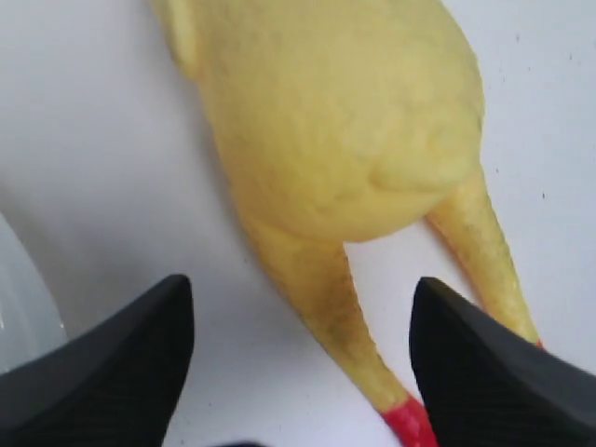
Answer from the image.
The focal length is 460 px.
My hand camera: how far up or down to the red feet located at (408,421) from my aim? Should be 55 mm down.
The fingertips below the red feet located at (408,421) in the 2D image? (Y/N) N.
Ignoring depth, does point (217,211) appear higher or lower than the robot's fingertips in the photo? In the photo, point (217,211) appears higher than the robot's fingertips.
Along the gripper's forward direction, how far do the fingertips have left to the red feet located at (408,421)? About 25 mm, forward only.
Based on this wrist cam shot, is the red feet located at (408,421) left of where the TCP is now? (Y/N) N.
